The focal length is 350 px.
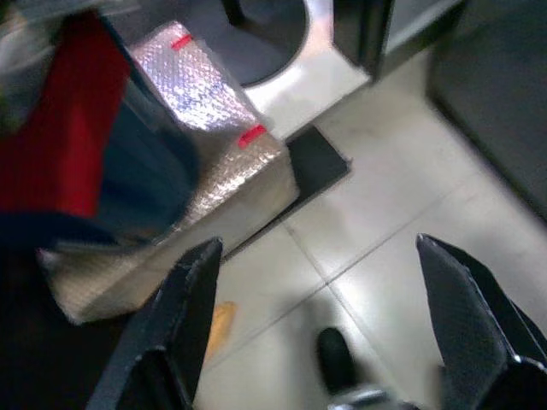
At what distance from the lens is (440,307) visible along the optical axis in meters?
0.096

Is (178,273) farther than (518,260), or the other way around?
(518,260)

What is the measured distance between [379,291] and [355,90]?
0.432 m

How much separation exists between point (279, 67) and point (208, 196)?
413 millimetres

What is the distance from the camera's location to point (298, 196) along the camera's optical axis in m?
0.738

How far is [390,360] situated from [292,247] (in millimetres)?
278

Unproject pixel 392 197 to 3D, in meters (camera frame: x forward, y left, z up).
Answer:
(0.719, -0.240, 0.013)

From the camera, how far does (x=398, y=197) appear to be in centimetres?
71.7

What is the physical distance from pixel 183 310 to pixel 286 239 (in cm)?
65.3

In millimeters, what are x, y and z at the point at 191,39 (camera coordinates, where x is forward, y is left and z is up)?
(585, 144, 278)

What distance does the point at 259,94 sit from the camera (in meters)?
0.775

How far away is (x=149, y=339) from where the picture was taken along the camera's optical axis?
6.9cm

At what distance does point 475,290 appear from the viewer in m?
0.079

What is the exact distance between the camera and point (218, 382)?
26.58 inches

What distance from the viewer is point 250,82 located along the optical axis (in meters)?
0.772

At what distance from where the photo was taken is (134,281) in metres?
0.533

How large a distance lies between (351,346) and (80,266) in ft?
1.608

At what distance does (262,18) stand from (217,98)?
1.267 feet

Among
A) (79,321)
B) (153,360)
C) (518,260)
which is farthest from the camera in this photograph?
(518,260)

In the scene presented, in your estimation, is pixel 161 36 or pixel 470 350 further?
pixel 161 36

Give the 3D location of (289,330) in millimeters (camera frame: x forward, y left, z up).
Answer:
(681, -25, -248)

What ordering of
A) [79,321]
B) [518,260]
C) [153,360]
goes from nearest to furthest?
[153,360] < [79,321] < [518,260]

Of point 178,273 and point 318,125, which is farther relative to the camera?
point 318,125
